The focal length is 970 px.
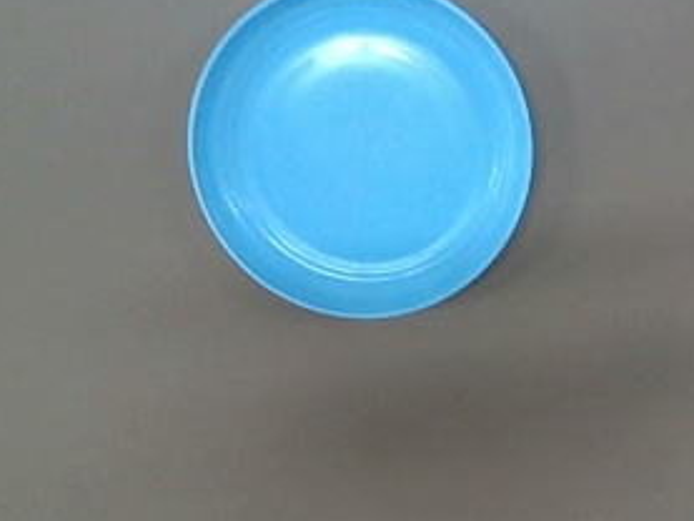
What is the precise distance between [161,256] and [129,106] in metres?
0.092

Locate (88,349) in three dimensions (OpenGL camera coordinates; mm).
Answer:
(-160, -56, -636)

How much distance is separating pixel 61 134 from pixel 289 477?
256 millimetres

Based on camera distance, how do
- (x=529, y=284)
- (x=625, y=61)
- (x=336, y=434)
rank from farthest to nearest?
(x=336, y=434) → (x=529, y=284) → (x=625, y=61)

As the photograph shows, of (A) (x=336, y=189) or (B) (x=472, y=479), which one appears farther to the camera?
(B) (x=472, y=479)

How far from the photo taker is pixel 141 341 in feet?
2.068

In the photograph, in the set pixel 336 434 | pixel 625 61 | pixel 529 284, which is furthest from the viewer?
pixel 336 434

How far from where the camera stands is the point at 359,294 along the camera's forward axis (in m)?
0.590

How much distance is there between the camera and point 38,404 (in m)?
0.649

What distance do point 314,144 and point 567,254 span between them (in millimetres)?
166

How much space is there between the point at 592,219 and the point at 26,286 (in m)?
0.352

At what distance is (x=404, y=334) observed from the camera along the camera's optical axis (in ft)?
1.991

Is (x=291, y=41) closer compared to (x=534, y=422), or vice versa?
(x=291, y=41)

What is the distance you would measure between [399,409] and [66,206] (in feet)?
0.785

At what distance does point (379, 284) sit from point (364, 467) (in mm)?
126

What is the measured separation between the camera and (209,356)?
2.057ft

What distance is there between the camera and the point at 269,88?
576mm

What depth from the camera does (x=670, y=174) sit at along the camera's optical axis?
0.563m

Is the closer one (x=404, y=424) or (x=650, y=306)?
(x=650, y=306)

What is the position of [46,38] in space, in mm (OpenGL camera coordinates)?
(-174, 130, -594)

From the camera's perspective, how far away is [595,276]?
58.3 cm

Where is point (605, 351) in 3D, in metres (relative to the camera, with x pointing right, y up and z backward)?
(0.161, -0.057, -0.592)

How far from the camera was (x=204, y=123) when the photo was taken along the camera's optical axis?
57.3 cm
